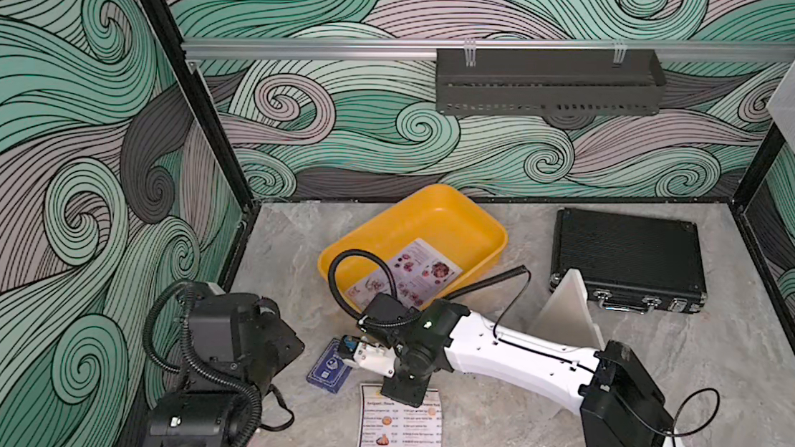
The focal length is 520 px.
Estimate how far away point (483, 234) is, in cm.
113.6
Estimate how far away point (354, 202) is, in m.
1.25
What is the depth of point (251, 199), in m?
1.26
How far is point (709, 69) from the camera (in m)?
1.03
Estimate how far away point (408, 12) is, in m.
0.95
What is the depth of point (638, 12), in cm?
93.2
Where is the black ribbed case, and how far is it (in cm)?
(583, 238), 106.8 cm
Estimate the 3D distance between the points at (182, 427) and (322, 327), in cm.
57.1
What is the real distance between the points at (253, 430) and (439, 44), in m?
0.73
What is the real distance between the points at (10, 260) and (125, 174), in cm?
25.6
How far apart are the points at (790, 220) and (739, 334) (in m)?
0.29
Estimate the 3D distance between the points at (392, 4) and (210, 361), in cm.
70.2
